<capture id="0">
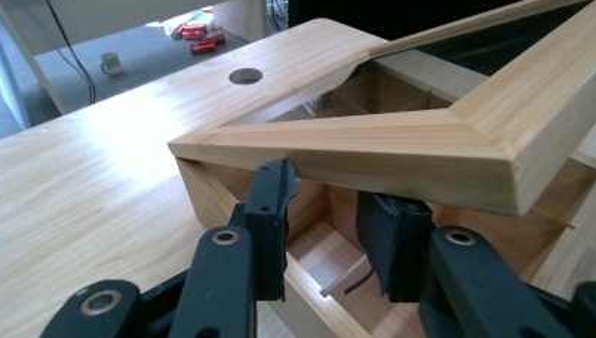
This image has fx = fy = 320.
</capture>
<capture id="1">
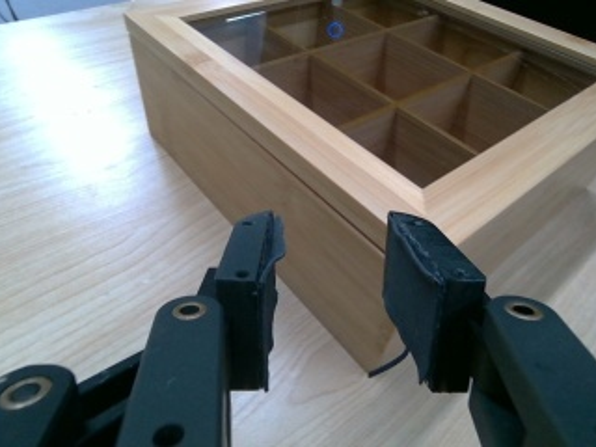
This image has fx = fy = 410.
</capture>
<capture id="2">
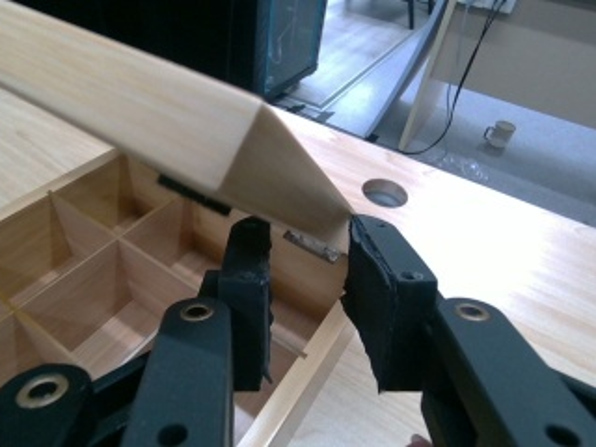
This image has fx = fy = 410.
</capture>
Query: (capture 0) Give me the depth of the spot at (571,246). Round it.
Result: 18 cm
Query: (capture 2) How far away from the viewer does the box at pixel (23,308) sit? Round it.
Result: 21 cm
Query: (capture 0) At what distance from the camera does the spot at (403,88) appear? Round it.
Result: 31 cm
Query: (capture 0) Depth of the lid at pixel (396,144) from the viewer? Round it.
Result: 8 cm
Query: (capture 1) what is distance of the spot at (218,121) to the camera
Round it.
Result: 20 cm
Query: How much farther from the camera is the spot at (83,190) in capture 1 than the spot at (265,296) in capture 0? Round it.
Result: 17 cm
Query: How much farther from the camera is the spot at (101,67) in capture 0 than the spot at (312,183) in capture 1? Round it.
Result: 163 cm
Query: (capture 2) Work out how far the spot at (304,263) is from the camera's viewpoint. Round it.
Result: 27 cm
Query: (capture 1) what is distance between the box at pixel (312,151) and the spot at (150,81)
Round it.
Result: 15 cm
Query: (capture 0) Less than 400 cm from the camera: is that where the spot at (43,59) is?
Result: yes
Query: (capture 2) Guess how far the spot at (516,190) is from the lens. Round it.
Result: 166 cm
